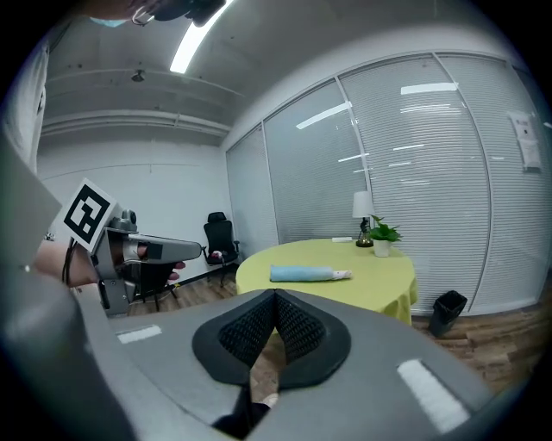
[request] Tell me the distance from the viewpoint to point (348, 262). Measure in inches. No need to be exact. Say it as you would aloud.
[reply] twenty-four inches
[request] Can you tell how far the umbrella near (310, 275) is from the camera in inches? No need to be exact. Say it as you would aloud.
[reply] nineteen inches
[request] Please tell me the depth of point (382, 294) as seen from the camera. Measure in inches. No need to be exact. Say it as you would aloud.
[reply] thirteen inches
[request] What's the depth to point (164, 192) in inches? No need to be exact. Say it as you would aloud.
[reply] sixty-nine inches
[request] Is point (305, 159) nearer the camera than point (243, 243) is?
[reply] yes
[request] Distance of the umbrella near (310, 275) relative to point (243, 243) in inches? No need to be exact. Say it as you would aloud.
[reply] seventy-seven inches
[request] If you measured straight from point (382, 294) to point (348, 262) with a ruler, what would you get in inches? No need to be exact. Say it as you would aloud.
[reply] twelve inches
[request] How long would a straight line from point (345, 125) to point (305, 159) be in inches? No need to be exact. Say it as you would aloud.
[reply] twenty inches
